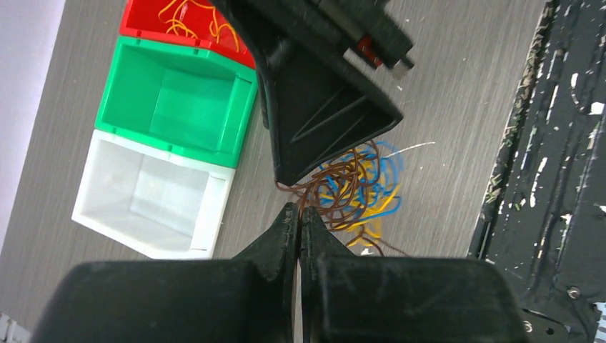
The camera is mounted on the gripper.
Given the surface at (154, 303) and the grey wood-grain table at (443, 86), the farther one from the lens is the grey wood-grain table at (443, 86).
The camera sees the surface at (285, 280) at a depth of 0.067 m.
Seen from the camera, the surface at (429, 229) lies at a depth of 0.332 m.
The distance between the lens and the surface at (224, 238) is 0.409 m.
Out of the surface at (569, 253) and the surface at (272, 126), closest to the camera is the surface at (272, 126).
The depth of the surface at (569, 203) is 0.293 m.
